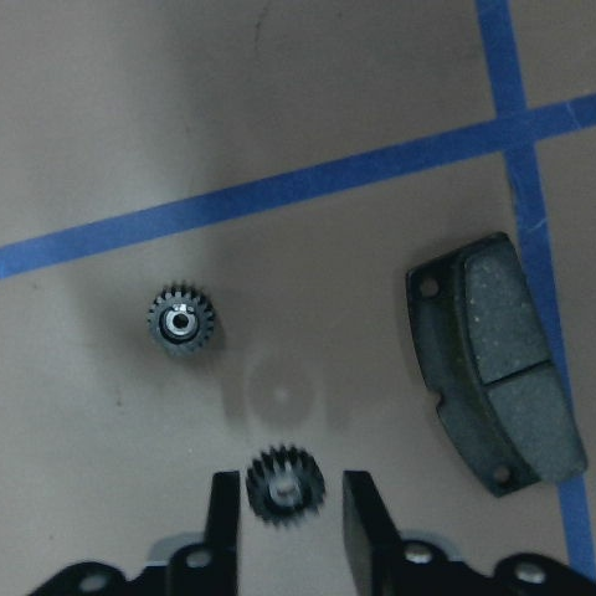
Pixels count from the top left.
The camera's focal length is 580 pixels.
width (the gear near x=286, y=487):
2 cm
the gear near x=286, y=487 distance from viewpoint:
15 cm
